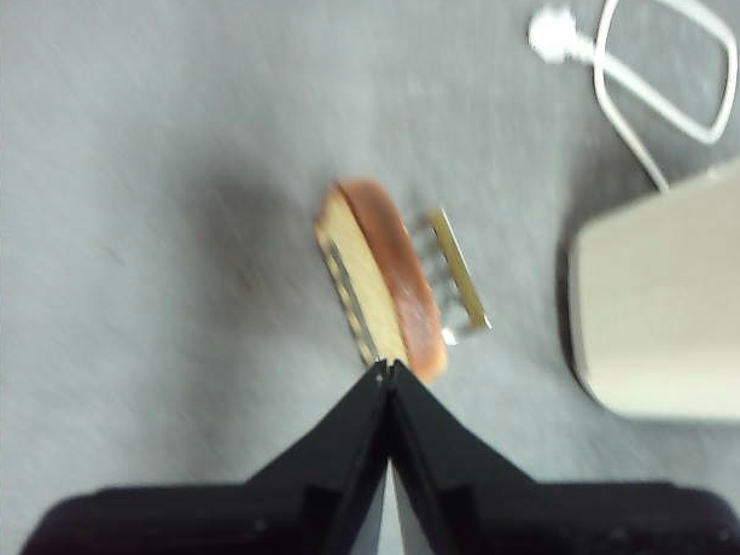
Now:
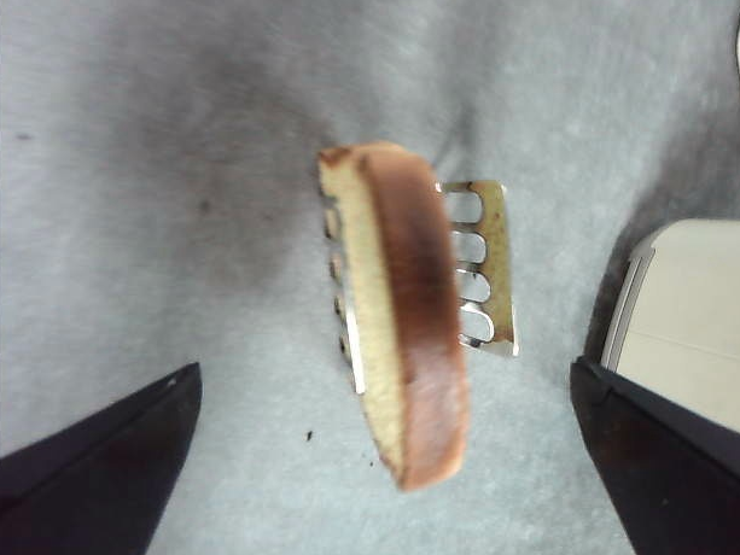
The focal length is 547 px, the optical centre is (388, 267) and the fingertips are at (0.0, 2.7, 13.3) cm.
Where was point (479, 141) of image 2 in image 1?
[427, 202]
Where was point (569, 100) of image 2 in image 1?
[484, 163]
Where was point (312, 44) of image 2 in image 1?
[292, 159]
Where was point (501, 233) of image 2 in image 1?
[453, 244]
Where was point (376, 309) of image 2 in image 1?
[368, 270]
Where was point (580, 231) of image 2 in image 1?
[523, 248]
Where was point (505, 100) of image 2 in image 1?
[438, 172]
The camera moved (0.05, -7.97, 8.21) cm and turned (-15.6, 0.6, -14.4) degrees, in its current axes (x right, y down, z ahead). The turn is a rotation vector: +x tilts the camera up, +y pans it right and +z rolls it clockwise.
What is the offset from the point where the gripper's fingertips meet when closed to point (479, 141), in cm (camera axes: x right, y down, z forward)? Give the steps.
In image 1: (427, 202)
Lens distortion: small
Corrected for the turn = (427, 202) rotated by (15.6, -0.6, 14.4) degrees = (459, 56)
Disparity in y = 56 − 141 = -85 px
Pixels from centre = 56 − 267 = -211 px
Depth = (focal length × move down − pixels from centre × move ahead) / disparity = (547 × (-7.97) − (-211) × 8.21) / (-85) = (-4359.59 − (-1732.31)) / (-85) = -2627.28 / (-85) = 30.9 cm
Right of the camera = (x − centre x) × depth / focal length = (479 − 388) × 30.9 / 547 = 5.1 cm
Down from the camera = (y − centre y) × depth / focal length = (141 − 267) × 30.9 / 547 = -7.1 cm
Offset = (right, down, depth) − fingertips = (5.1, -7.1, 30.9) − (0.0, 2.7, 13.3) = (5.1, -9.8, 17.6) cm
Would the fingertips close on that exact spot? no
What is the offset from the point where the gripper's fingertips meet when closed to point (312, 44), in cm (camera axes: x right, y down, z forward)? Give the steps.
In image 1: (292, 159)
Lens distortion: small
Corrected for the turn = (292, 159) rotated by (15.6, -0.6, 14.4) degrees = (329, -32)
Disparity in y = -32 − 44 = -76 px
Pixels from centre = -32 − 267 = -299 px
Depth = (focal length × move down − pixels from centre × move ahead) / disparity = (547 × (-7.97) − (-299) × 8.21) / (-76) = (-4359.59 − (-2454.79)) / (-76) = -1904.8 / (-76) = 25.1 cm
Right of the camera = (x − centre x) × depth / focal length = (312 − 388) × 25.1 / 547 = -3.5 cm
Down from the camera = (y − centre y) × depth / focal length = (44 − 267) × 25.1 / 547 = -10.2 cm
Offset = (right, down, depth) − fingertips = (-3.5, -10.2, 25.1) − (0.0, 2.7, 13.3) = (-3.5, -12.9, 11.8) cm
Would the fingertips close on that exact spot? no
